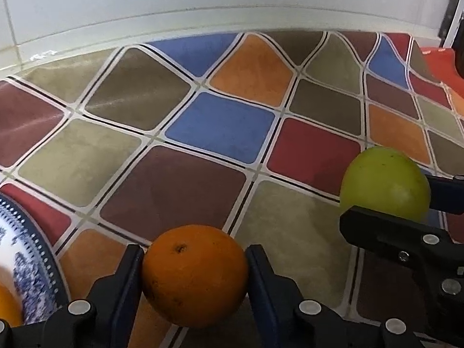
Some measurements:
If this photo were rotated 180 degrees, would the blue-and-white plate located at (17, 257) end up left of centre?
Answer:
No
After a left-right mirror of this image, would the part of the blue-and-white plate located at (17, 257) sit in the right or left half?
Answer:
Right
